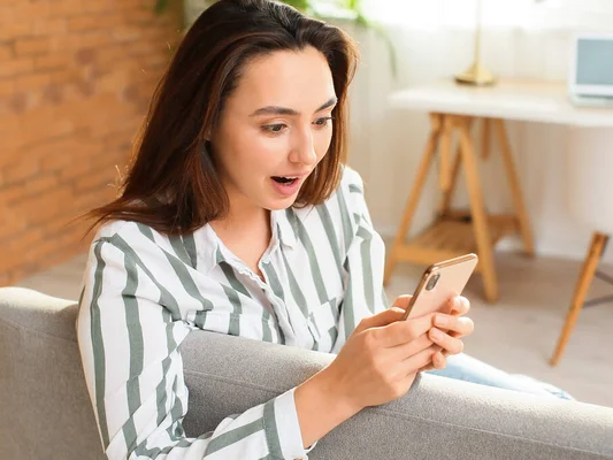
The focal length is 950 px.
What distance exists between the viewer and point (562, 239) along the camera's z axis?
384 centimetres

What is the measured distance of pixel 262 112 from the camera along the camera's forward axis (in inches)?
50.7

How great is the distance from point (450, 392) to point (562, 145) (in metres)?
2.85

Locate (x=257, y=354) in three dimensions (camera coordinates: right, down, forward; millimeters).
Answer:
(-64, 161, 1227)

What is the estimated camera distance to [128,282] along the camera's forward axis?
3.98 ft

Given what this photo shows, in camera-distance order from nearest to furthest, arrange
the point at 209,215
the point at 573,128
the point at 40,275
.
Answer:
1. the point at 209,215
2. the point at 573,128
3. the point at 40,275

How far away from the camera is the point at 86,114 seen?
3841 millimetres

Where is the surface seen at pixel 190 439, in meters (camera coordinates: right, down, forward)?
(-0.14, 0.26, 1.16)

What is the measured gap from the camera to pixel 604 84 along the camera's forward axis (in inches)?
119

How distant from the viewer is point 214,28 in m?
1.32

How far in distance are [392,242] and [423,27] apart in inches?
35.4

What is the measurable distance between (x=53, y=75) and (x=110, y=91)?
1.26 feet

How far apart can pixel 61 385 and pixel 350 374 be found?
1.50 ft

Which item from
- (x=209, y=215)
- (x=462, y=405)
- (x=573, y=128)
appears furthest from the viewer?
(x=573, y=128)

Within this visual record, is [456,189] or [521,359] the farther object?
[456,189]

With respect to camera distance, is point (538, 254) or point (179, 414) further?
point (538, 254)

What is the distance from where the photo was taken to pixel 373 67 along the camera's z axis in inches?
157

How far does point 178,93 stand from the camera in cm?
133

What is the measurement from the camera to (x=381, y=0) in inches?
153

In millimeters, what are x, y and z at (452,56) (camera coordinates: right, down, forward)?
(594, -704, 3852)

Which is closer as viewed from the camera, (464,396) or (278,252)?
(464,396)

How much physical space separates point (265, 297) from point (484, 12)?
8.64 ft

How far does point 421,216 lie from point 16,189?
5.50 ft
